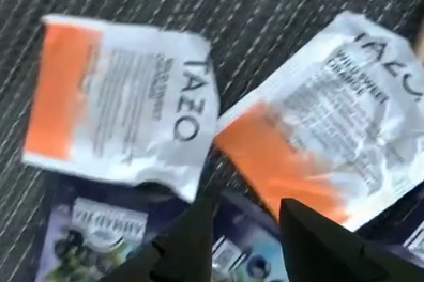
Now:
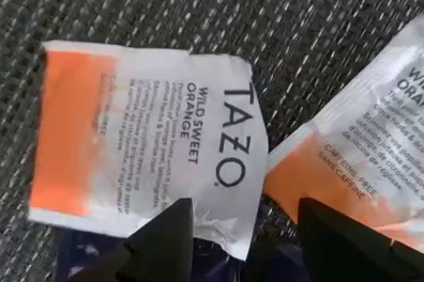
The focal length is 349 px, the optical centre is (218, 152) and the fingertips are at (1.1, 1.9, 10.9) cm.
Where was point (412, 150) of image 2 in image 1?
[337, 116]
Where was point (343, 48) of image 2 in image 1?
[288, 33]
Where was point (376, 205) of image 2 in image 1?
[306, 159]
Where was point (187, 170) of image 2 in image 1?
[151, 125]
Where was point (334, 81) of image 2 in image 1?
[279, 59]
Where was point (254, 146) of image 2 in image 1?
[206, 108]
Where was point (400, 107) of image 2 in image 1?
[329, 81]
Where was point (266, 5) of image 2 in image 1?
out of view
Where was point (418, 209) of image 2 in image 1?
[338, 164]
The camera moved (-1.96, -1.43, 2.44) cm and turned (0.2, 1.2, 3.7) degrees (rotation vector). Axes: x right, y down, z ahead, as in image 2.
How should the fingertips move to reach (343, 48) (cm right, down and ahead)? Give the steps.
Same point in image 1: (288, 33)
Lens distortion: small
Corrected for the turn = (288, 33) rotated by (-0.2, -1.2, -3.7) degrees = (273, 31)
Disparity in x = 273 - 343 = -70 px
Pixels from centre = 273 - 218 = 55 px
Depth = (focal length * move right - pixels from centre * move ahead) / disparity = (349 * (-1.96) - 55 * 2.44) / (-70) = (-684.04 - 134.2) / (-70) = -818.24 / (-70) = 11.7 cm
Right of the camera = (x - centre x) * depth / focal length = (343 - 218) * 11.7 / 349 = 4.2 cm
Down from the camera = (y - centre y) * depth / focal length = (48 - 152) * 11.7 / 349 = -3.5 cm
Offset = (right, down, depth) - fingertips = (4.2, -3.5, 11.7) - (1.1, 1.9, 10.9) = (3.1, -5.4, 0.8) cm
Would closing now pinch that exact spot? no
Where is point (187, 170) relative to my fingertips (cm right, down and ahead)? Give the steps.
Same point in image 1: (151, 125)
Lens distortion: small
Corrected for the turn = (151, 125) rotated by (-0.2, -1.2, -3.7) degrees = (142, 131)
Disparity in x = 142 - 187 = -45 px
Pixels from centre = 142 - 218 = -76 px
Depth = (focal length * move right - pixels from centre * move ahead) / disparity = (349 * (-1.96) - (-76) * 2.44) / (-45) = (-684.04 - (-185.44)) / (-45) = -498.6 / (-45) = 11.1 cm
Right of the camera = (x - centre x) * depth / focal length = (187 - 218) * 11.1 / 349 = -1.0 cm
Down from the camera = (y - centre y) * depth / focal length = (170 - 152) * 11.1 / 349 = 0.6 cm
Offset = (right, down, depth) - fingertips = (-1.0, 0.6, 11.1) - (1.1, 1.9, 10.9) = (-2.1, -1.3, 0.2) cm
Would closing now pinch that exact spot? maybe
